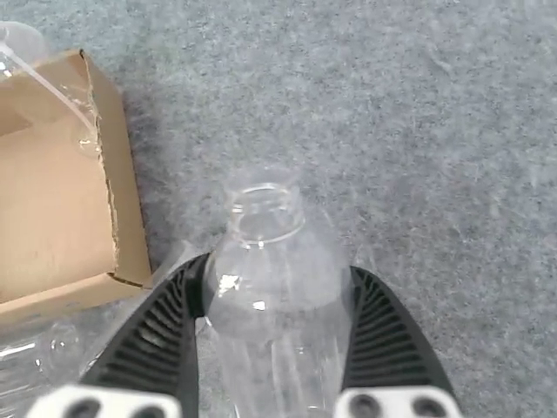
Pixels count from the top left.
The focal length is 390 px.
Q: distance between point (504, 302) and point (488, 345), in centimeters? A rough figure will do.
About 3 cm apart.
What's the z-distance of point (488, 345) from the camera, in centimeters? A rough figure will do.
It's roughly 23 cm from the lens.
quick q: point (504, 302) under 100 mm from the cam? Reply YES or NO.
NO
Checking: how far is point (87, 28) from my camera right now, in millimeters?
I'd say 342 mm.
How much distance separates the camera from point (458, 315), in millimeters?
It's roughly 233 mm from the lens.
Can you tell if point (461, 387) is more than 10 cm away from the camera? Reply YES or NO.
YES
